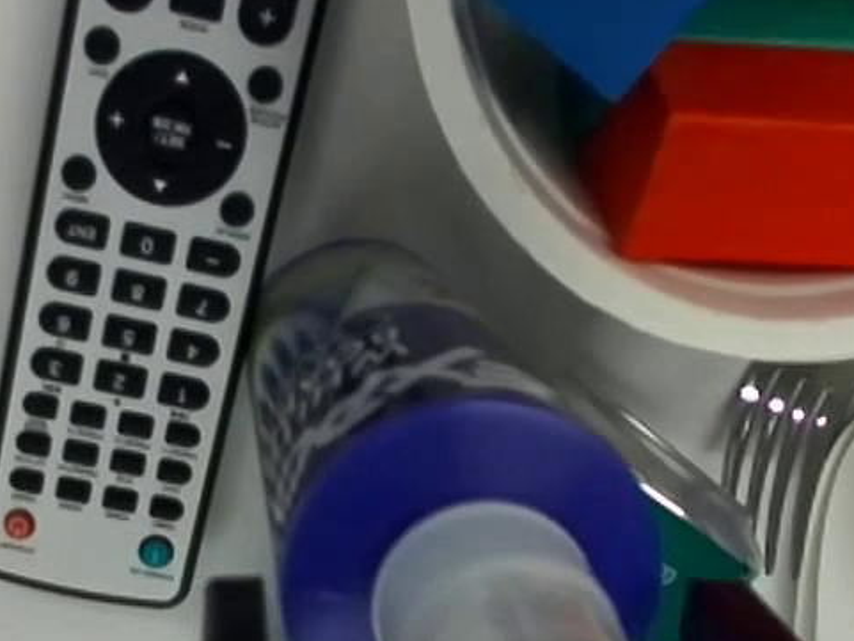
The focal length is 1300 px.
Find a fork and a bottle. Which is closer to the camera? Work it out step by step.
Fork: at (796, 396), depth ≈ 30.8 cm
Bottle: at (464, 535), depth ≈ 16.1 cm
Compare the depths: 16.1 < 30.8
Closer to the camera: bottle
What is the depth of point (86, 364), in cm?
28.1
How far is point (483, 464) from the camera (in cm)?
16.8
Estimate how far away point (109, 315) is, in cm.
27.7
